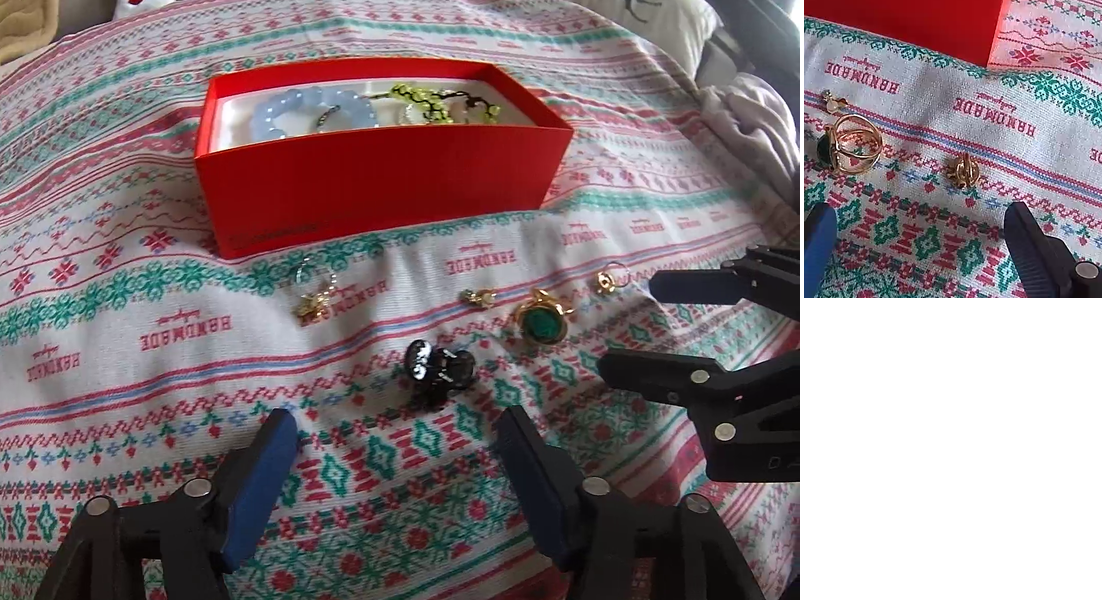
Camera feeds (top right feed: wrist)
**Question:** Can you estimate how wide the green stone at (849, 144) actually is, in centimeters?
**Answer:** A gripper closing on the green stone at (849, 144) needs an opening of about 2.8 cm.

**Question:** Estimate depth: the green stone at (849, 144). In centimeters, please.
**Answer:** The green stone at (849, 144) appears at a camera distance of 15.0 cm.

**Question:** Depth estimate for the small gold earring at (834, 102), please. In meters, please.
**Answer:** In this image, the depth of the small gold earring at (834, 102) is roughly 0.156 m.

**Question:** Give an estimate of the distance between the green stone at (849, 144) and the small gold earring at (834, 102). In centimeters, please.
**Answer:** A straight line from the green stone at (849, 144) to the small gold earring at (834, 102) would be 2.3 cm long.

